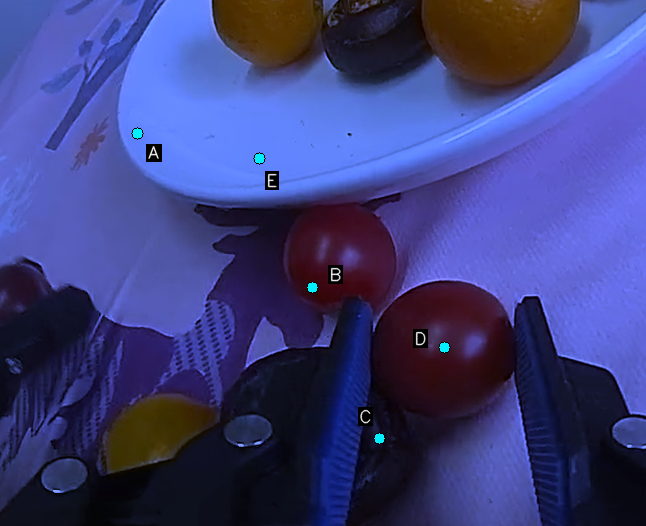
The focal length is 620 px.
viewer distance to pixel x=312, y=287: 15 cm
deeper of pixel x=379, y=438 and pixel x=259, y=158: Pixel x=259, y=158
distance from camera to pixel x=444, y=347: 12 cm
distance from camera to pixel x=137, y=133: 22 cm
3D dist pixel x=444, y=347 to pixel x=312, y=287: 4 cm
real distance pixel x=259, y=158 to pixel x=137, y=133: 5 cm
